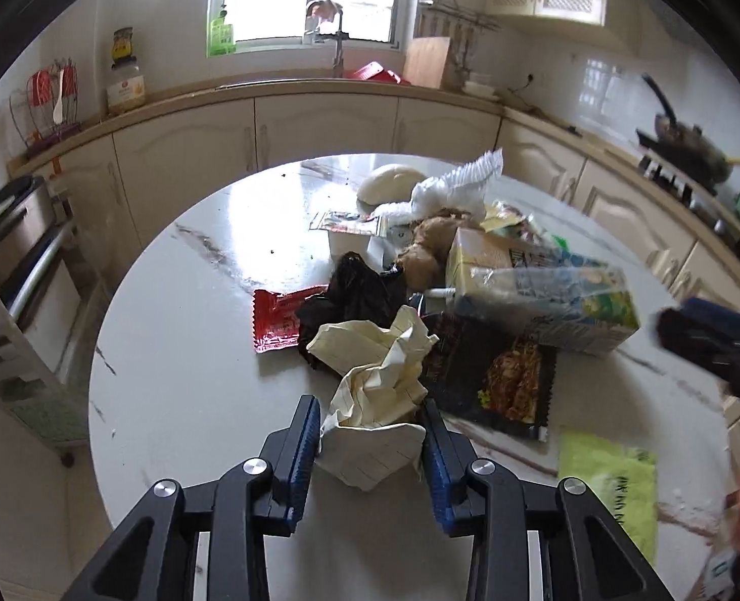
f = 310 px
> Find the distance between the point at (342, 206) and the camera.
0.25 meters
> How much farther off is the point at (219, 258) than the point at (462, 389)?
0.06 meters
> Need depth of the point at (458, 448) from the camera.
0.08 meters
> Of the point at (257, 289) and the point at (332, 122), which is a longer way from the camera?
the point at (332, 122)
> does the point at (344, 227) sit further than 0.4 meters away from the lens
Answer yes or no.
no
> how far apart the point at (462, 389) and the point at (332, 122)
0.80 meters
